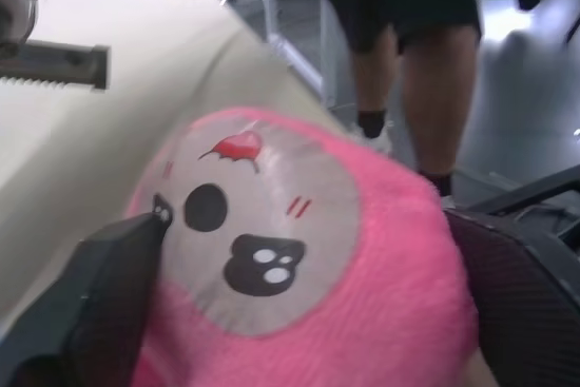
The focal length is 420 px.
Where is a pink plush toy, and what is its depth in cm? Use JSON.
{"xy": [317, 289], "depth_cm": 7.1}
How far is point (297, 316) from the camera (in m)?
0.07
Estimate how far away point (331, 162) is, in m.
0.09
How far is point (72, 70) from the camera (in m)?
0.13
